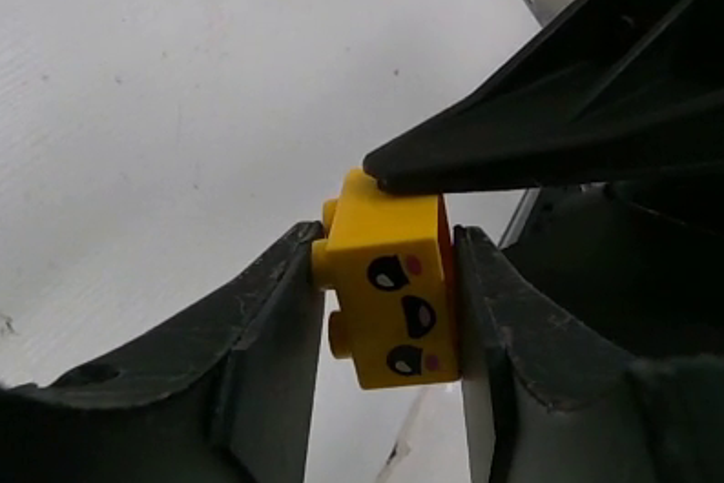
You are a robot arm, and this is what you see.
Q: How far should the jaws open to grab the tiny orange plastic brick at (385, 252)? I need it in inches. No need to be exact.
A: ~1in
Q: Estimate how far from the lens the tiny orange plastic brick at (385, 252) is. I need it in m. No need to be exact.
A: ~0.12m
